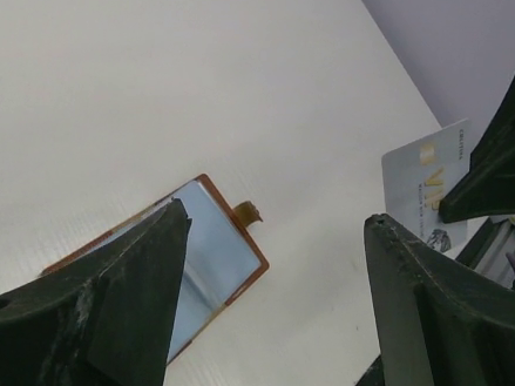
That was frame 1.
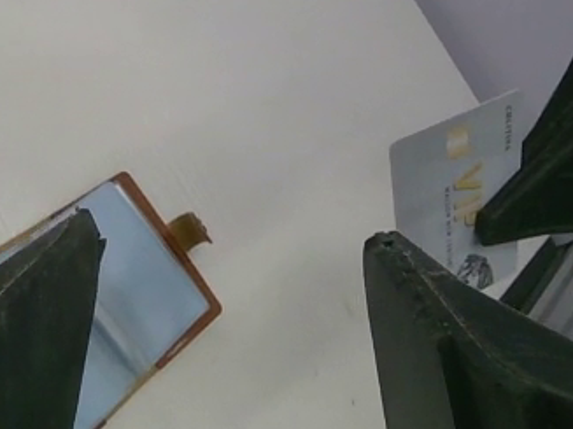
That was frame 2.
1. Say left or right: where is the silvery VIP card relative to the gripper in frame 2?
right
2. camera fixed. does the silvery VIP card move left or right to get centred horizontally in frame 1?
left
